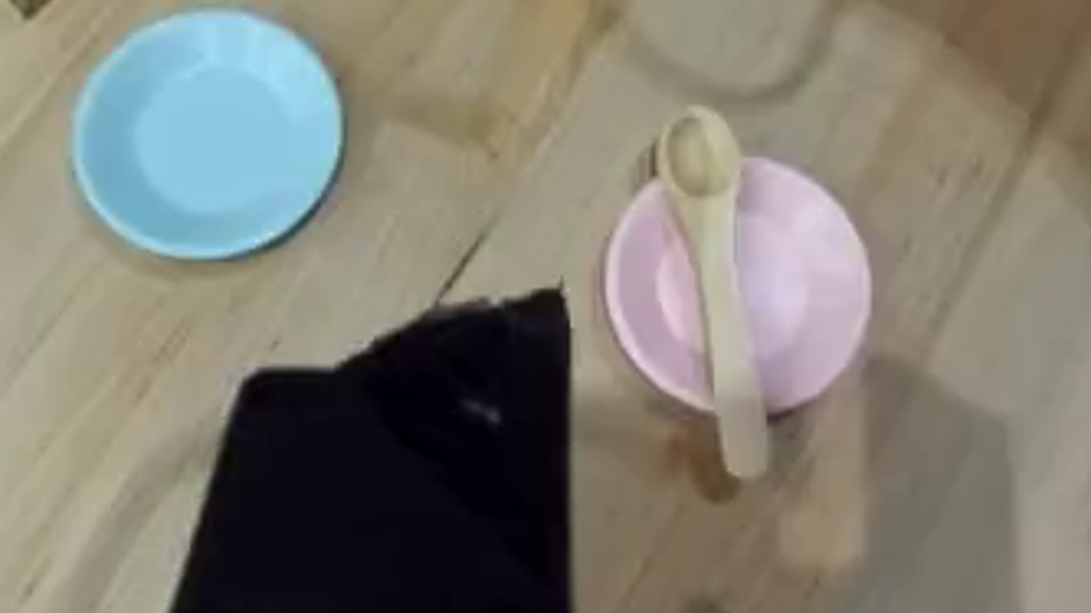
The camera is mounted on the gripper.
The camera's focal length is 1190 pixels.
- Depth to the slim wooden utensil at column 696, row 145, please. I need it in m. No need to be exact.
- The slim wooden utensil at column 696, row 145 sits about 0.36 metres away.
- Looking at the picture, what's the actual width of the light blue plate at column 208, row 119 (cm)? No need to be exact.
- Something like 8 centimetres.
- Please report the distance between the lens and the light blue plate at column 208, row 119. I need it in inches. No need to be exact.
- The camera is 14 inches from the light blue plate at column 208, row 119.
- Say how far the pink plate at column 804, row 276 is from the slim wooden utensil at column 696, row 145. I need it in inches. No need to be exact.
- approx 2 inches
